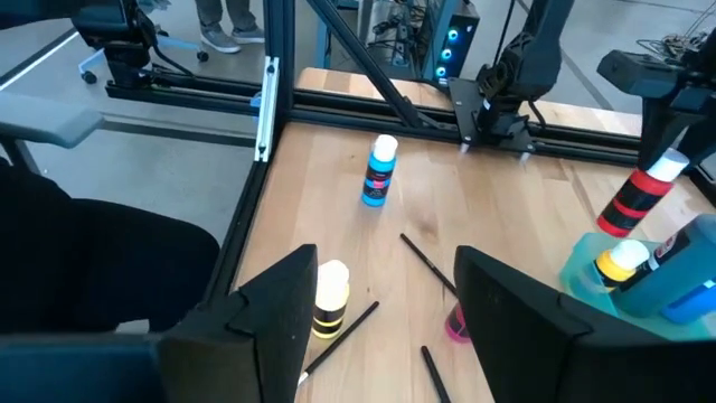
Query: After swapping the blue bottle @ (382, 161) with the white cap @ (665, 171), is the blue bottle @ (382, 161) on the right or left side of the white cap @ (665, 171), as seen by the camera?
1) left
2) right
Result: 2) right
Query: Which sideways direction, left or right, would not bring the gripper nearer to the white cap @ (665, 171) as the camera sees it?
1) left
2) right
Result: 1) left
